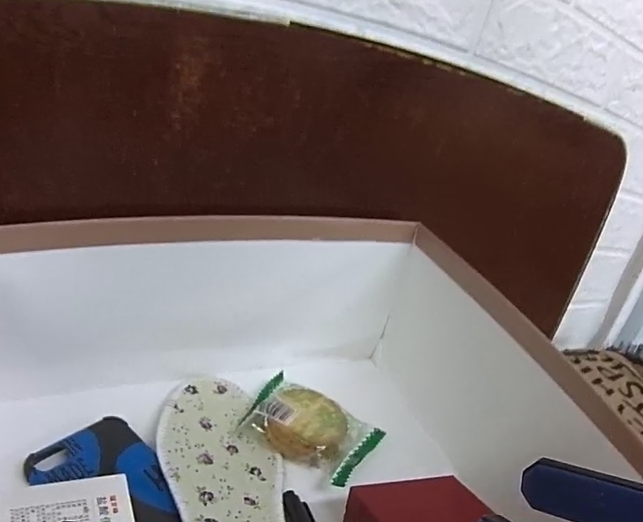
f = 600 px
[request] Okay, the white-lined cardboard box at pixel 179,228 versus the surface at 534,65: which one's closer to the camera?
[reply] white-lined cardboard box at pixel 179,228
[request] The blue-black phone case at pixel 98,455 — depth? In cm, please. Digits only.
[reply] 30.0
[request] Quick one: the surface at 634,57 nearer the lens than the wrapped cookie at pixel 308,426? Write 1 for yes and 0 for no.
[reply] 0
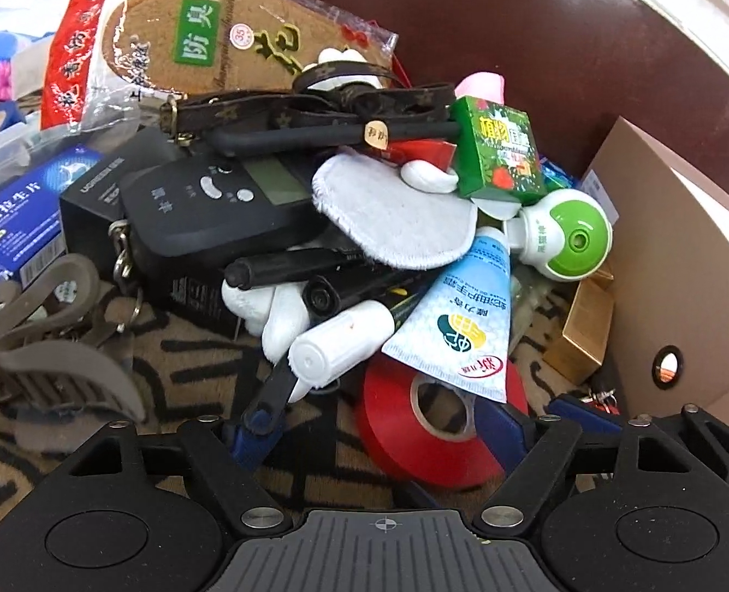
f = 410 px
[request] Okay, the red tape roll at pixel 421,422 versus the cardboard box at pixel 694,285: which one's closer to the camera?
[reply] red tape roll
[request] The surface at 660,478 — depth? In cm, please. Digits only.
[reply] 5.8
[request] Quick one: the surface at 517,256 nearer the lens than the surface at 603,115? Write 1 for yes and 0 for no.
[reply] 1
